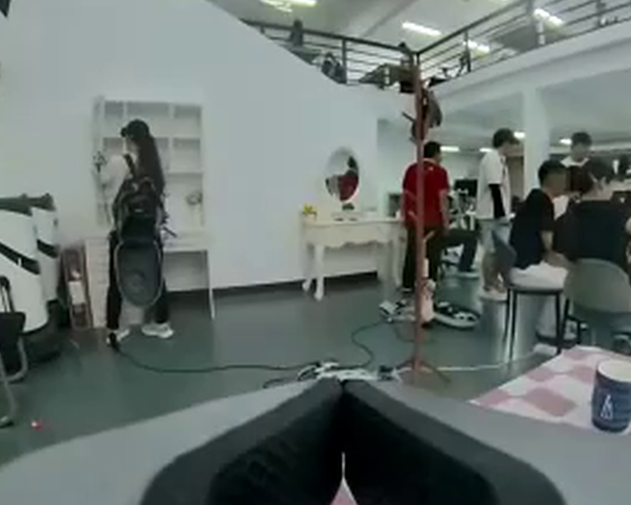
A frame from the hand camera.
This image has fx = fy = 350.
Please tell me whether the spot at pixel (476, 268) or the spot at pixel (466, 303) is farther from the camera. Tell me briefly. My answer is the spot at pixel (476, 268).
How far away from the viewer does the spot at pixel (40, 136) sit in meters? Tell me briefly. Around 2.69 meters.
Quick check: how far is the spot at pixel (308, 299) from the spot at pixel (476, 268) in meters? Tell me briefly. Around 2.36 meters.
How far does the spot at pixel (308, 299) lie from the point of view of this shot in meters? Tell me briefly. I'd say 3.55 meters.
the spot at pixel (147, 278) vs the spot at pixel (157, 126), which is further away
Tell me briefly. The spot at pixel (157, 126) is further.
how far apart the spot at pixel (40, 136) and the spot at pixel (217, 280)
Use meters. Tell me briefly. 2.18 meters
What is the direct line distance between the spot at pixel (157, 126) and the spot at pixel (466, 303) in meters? Tell me briefly. Around 3.37 meters, point to point.
How far does the camera sit from the spot at pixel (217, 280) in meters? Tell me briefly. The camera is 3.55 meters from the spot at pixel (217, 280).
